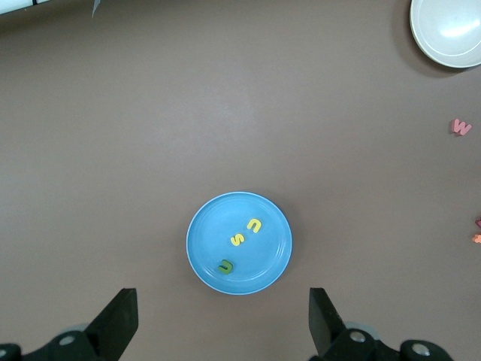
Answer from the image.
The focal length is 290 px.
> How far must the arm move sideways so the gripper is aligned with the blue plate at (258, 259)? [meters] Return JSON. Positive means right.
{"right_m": 0.039}
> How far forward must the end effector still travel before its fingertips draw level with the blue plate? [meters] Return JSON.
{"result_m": 0.393}
